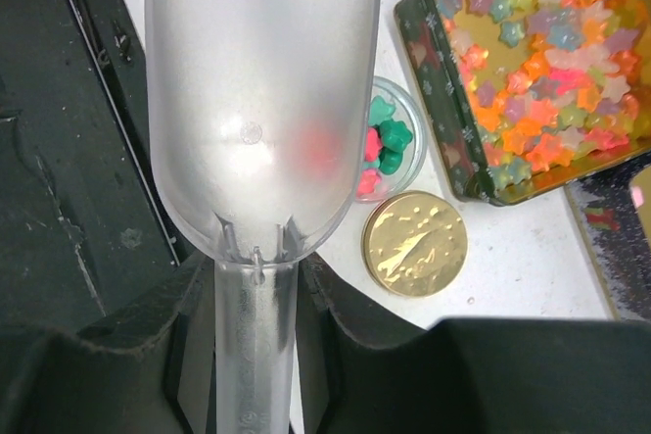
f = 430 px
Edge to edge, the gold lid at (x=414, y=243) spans 0.086 m.
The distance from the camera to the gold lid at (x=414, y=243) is 0.330 m.
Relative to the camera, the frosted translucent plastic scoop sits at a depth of 0.114 m.
